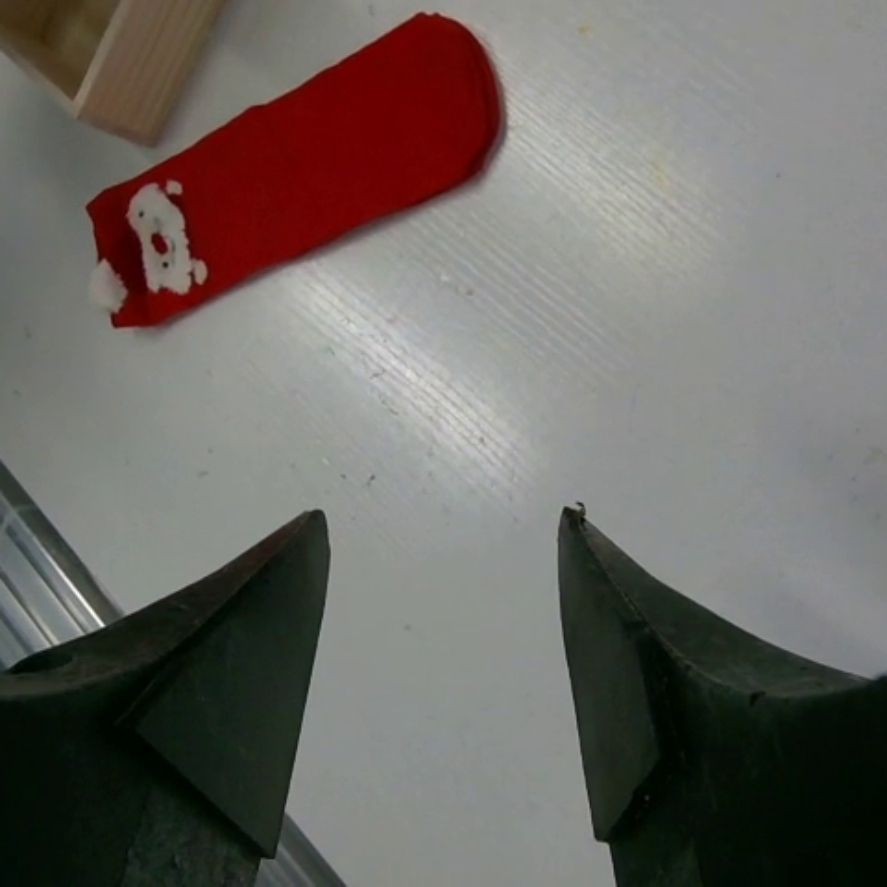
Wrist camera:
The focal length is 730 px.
1. Can you estimate how wide the red sock seen at 396,124 actually is? (Unit: m) Just the number.
0.080
2. How do the red sock seen at 396,124 and the little white fluffy tuft seen at 108,294 compare, which is closer to the camera?
red sock
3. Tell me how far it is between the little white fluffy tuft seen at 108,294 and the red sock seen at 396,124. (Unit: m) Just the number.
0.187
